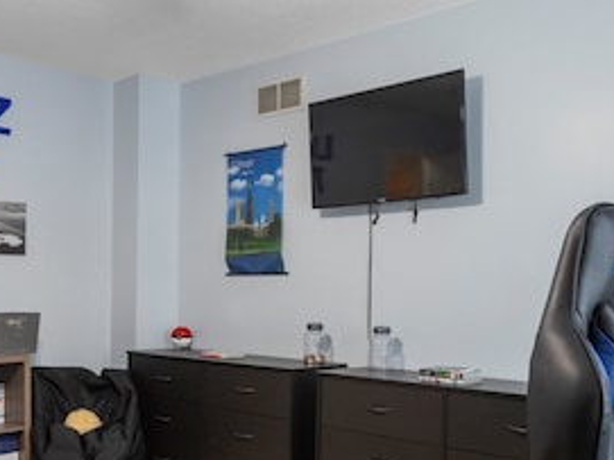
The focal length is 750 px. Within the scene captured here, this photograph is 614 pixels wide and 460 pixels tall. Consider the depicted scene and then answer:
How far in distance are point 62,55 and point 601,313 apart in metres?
3.98

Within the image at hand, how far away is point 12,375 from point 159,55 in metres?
2.00

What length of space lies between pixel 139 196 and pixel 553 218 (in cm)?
267

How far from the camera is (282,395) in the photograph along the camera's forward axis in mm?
3686

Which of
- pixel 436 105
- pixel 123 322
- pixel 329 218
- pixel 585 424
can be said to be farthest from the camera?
pixel 123 322

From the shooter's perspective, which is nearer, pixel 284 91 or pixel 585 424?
pixel 585 424

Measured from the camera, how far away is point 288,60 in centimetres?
442

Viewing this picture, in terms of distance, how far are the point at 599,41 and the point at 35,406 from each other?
345 cm

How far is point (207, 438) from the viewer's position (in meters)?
4.05

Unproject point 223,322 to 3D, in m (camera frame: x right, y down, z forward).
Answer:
(-0.51, 0.59, 4.65)

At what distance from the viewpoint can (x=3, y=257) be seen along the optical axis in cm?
451

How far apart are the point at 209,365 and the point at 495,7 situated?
7.59 feet

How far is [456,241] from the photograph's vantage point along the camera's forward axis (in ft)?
11.5

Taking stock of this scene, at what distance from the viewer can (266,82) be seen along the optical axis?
4.53 m

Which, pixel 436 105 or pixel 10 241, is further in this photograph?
pixel 10 241

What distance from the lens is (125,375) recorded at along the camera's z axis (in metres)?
4.49

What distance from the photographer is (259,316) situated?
14.5 feet

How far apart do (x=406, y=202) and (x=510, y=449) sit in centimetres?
139

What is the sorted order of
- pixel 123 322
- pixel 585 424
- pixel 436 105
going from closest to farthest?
1. pixel 585 424
2. pixel 436 105
3. pixel 123 322

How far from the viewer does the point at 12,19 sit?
4011mm

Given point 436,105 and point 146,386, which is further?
point 146,386

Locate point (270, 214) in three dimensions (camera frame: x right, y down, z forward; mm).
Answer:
(-200, -79, 4410)

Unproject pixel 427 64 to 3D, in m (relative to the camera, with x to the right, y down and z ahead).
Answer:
(0.59, -0.79, 3.72)
